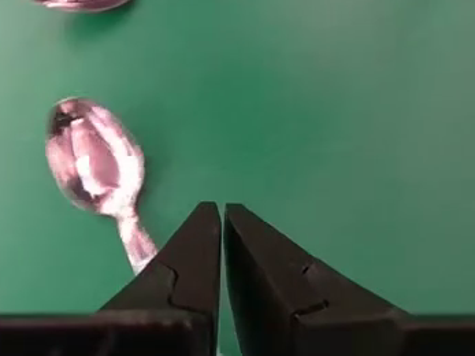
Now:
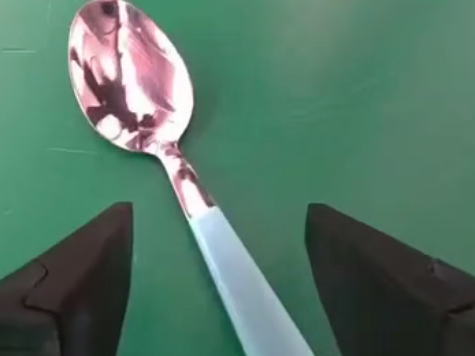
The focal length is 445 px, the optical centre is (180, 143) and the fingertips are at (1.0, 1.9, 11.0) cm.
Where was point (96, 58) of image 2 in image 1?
[69, 145]
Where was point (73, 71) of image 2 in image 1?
[50, 157]
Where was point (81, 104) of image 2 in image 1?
[58, 182]
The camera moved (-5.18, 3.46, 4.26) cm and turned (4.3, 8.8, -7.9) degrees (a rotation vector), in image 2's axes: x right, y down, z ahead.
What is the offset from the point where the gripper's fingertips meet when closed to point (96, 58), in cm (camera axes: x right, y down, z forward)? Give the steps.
Same point in image 1: (69, 145)
Lens distortion: small
With the camera's turn undone = (69, 145) rotated by (-4.3, -8.8, 7.9) degrees = (-9, 158)
Shift in x = -9 - 96 = -105 px
Pixels from centre = -9 - 180 = -189 px
Depth = (focal length * move right - pixels from centre * move ahead) / shift = (445 * (-5.18) - (-189) * 4.26) / (-105) = (-2305.1 - (-805.14)) / (-105) = -1499.96 / (-105) = 14.3 cm
Right of the camera = (x - centre x) * depth / focal length = (96 - 180) * 14.3 / 445 = -2.7 cm
Down from the camera = (y - centre y) * depth / focal length = (58 - 143) * 14.3 / 445 = -2.7 cm
From the fingertips = (right, down, depth) - fingertips = (-2.7, -2.7, 14.3) - (1.0, 1.9, 11.0) = (-3.7, -4.6, 3.3) cm
Between the fingers? no
